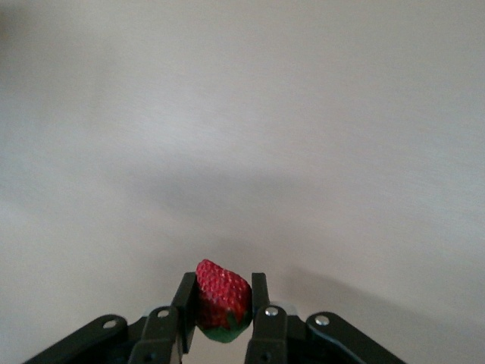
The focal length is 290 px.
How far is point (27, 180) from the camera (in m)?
0.328
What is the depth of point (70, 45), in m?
0.316
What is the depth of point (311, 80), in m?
0.227
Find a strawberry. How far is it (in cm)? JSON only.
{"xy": [224, 314], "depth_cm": 12.9}
